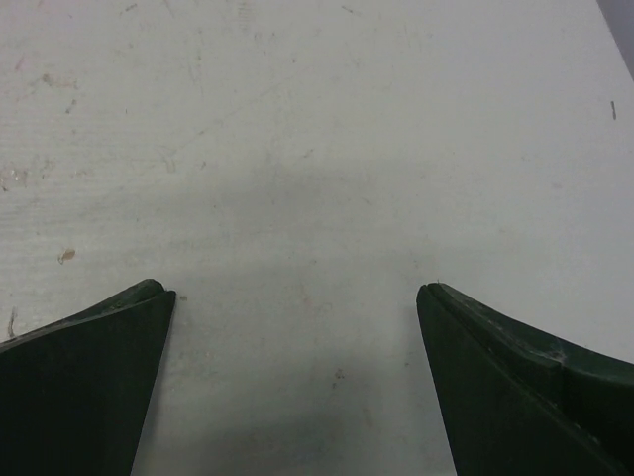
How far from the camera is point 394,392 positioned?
0.165 meters

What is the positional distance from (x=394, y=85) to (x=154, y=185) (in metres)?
0.128

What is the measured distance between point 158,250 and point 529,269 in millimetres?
164

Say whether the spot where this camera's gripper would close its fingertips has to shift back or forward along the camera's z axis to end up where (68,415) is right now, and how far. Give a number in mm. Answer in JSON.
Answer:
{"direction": "back", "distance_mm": 67}

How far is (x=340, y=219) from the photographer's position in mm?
183

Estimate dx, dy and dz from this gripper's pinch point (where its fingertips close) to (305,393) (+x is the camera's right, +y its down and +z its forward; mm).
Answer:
(4, 38, 7)

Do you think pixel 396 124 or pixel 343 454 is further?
pixel 396 124

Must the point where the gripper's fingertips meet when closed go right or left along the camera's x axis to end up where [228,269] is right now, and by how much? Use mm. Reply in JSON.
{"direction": "left", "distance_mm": 26}

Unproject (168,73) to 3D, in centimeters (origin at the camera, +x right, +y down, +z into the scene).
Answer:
(-6.4, -7.1, 18.4)

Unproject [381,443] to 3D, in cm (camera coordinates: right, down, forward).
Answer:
(2.4, 7.5, 15.8)

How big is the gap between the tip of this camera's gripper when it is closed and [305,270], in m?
0.023

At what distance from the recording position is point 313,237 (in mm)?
177

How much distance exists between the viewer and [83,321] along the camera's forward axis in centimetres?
10.2

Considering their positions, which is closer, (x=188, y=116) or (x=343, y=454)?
(x=343, y=454)

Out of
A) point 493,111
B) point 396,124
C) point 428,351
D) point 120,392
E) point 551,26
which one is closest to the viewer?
point 120,392

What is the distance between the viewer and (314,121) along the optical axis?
0.196 meters

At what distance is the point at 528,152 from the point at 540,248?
5.3cm

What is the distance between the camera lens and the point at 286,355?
159 mm

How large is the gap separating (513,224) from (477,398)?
0.416 feet

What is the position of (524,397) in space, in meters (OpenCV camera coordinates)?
(0.039, 0.030, 0.083)

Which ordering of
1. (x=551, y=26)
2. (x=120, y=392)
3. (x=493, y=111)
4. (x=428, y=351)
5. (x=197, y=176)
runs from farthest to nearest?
1. (x=551, y=26)
2. (x=493, y=111)
3. (x=197, y=176)
4. (x=428, y=351)
5. (x=120, y=392)

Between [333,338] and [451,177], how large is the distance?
9.8 centimetres

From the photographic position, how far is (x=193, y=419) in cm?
14.3

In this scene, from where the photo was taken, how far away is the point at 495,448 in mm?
95

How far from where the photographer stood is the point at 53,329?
0.321ft

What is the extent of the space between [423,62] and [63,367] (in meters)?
0.215
